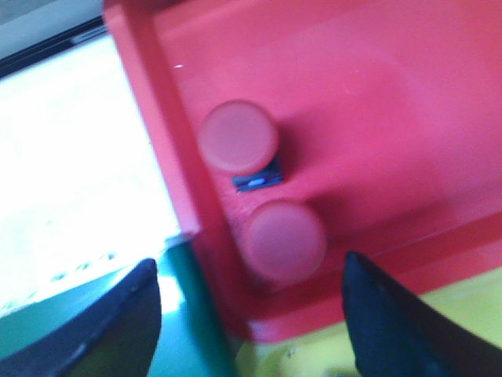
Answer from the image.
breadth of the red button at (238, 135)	3.7 cm
